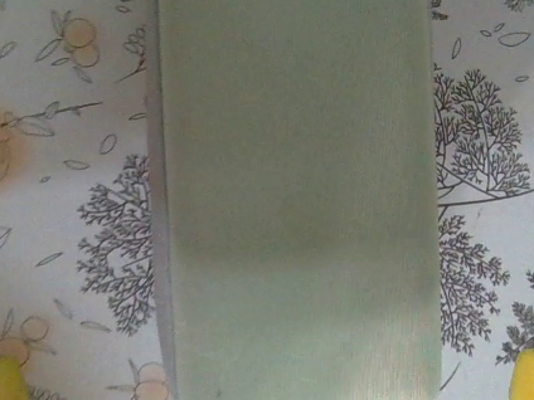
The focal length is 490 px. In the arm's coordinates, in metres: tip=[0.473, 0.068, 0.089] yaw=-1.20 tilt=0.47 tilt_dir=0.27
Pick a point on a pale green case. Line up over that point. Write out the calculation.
Pale green case: pixel (291, 166)
Spot straight below the gripper: (262, 343)
Error right in the picture ≈ 0.008 m
Error up in the picture ≈ 0.042 m
Picture right, in the arm's axes = (cos(yaw), sin(yaw)) = (cos(-1.20), sin(-1.20)) = (0.362, -0.932)
Picture up, in the arm's axes = (-sin(yaw), cos(yaw)) = (0.932, 0.362)
Move = error right * picture right + error up * picture up = 0.008 * (0.362, -0.932) + 0.042 * (0.932, 0.362) = (0.042, 0.008) m
Target = tip + move = (0.473, 0.068) + (0.042, 0.008) = (0.515, 0.076) m
Length of the move = sqrt(0.042^2 + 0.008^2) = 0.043 m
Lined up already (within 0.02 m)? 0.043 >= 0.02, so no
